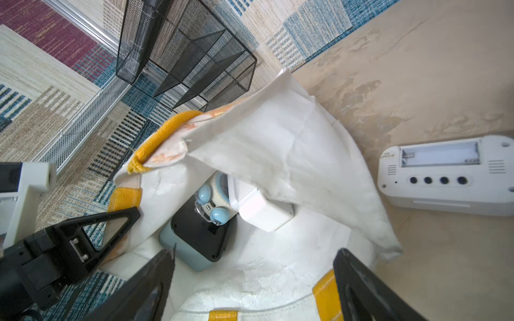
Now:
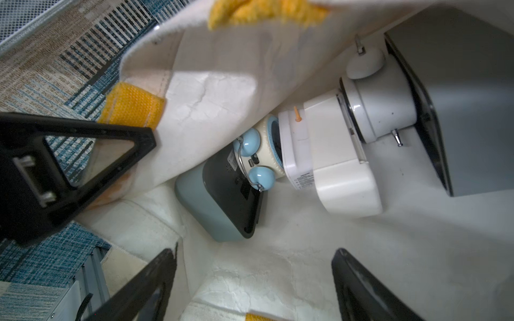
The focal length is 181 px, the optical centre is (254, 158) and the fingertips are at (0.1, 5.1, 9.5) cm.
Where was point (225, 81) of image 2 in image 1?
[168, 170]
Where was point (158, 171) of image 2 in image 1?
[144, 230]
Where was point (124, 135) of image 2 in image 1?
[121, 215]
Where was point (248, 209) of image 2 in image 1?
[218, 241]
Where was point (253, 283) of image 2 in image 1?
[216, 290]
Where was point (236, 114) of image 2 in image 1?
[182, 184]
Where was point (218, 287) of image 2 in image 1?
[194, 299]
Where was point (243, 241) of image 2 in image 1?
[215, 266]
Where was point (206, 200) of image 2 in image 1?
[177, 241]
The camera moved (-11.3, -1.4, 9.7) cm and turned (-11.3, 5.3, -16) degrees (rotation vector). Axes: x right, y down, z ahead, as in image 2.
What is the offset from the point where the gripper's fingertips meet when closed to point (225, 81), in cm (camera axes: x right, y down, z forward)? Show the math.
Match in image 1: (168, 170)
Lens distortion: small
With the camera's turn undone = (168, 170) rotated by (11.3, -5.3, 16) degrees = (150, 106)
Shift in x = 150 - 225 = -75 px
Pixels from centre = 150 - 254 = -104 px
Depth = (focal length * move right - pixels from centre * move ahead) / shift = (181 * (-11.3) - (-104) * 9.7) / (-75) = (-2045.3 - (-1008.8)) / (-75) = -1036.5 / (-75) = 13.8 cm
Right of the camera ≈ -2.2 cm
Down from the camera ≈ -5.6 cm
From the fingertips = (right, down, depth) - fingertips = (-2.2, -5.6, 13.8) - (0.1, 5.1, 9.5) = (-2.3, -10.7, 4.3) cm
Is that point where the fingertips would close? no
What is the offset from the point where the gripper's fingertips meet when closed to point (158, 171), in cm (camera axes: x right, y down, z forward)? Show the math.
Match in image 1: (144, 230)
Lens distortion: small
With the camera's turn undone = (144, 230) rotated by (11.3, -5.3, 16) degrees = (114, 160)
Shift in x = 114 - 158 = -44 px
Pixels from centre = 114 - 254 = -140 px
Depth = (focal length * move right - pixels from centre * move ahead) / shift = (181 * (-11.3) - (-140) * 9.7) / (-44) = (-2045.3 - (-1358)) / (-44) = -687.3 / (-44) = 15.6 cm
Right of the camera = (x - centre x) * depth / focal length = (158 - 254) * 15.6 / 181 = -8.3 cm
Down from the camera = (y - centre y) * depth / focal length = (171 - 158) * 15.6 / 181 = 1.1 cm
From the fingertips = (right, down, depth) - fingertips = (-8.3, 1.1, 15.6) - (0.1, 5.1, 9.5) = (-8.4, -4.0, 6.1) cm
Is that point where the fingertips would close? no
